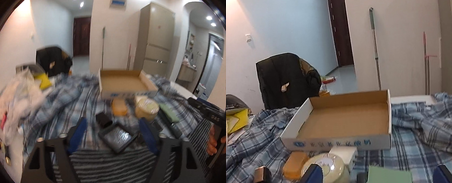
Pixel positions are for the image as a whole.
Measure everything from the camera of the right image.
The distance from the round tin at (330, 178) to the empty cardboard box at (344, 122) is 0.2 m.
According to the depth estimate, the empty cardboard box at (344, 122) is 0.4 m from the camera.
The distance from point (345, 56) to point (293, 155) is 4.4 m.
